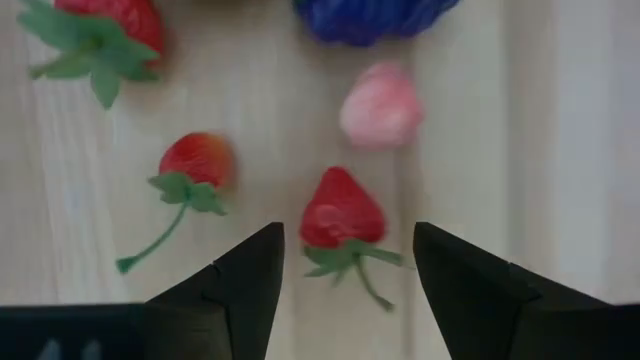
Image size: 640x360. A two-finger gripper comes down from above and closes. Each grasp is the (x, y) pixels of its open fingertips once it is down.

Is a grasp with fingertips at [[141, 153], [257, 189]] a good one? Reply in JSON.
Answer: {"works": true}

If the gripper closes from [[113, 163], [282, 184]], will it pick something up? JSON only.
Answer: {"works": true}

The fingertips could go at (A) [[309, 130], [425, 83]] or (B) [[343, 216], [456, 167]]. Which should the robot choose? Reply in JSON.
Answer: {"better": "A", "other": "misses"}

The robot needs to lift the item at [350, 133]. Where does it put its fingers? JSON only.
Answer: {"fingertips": [[335, 58], [405, 170]]}

